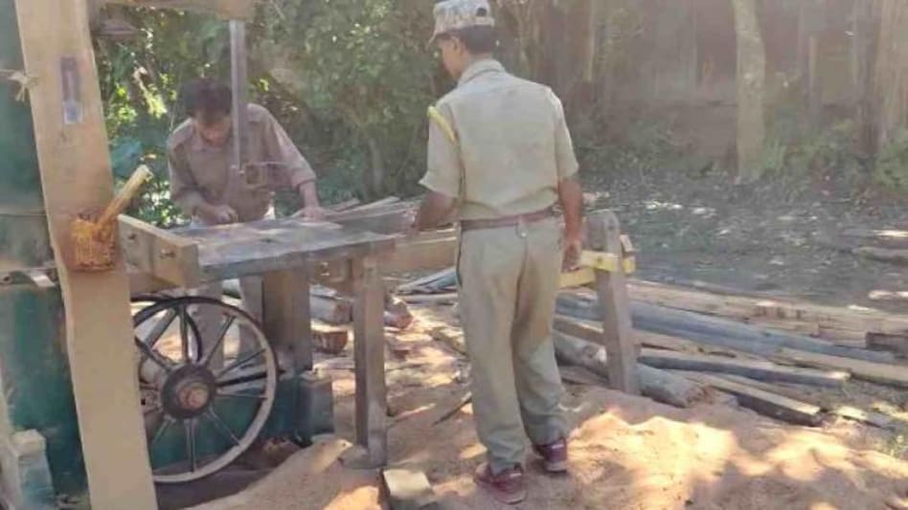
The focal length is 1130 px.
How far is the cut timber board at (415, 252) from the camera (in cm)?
535.9
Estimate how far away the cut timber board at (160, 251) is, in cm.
381.8
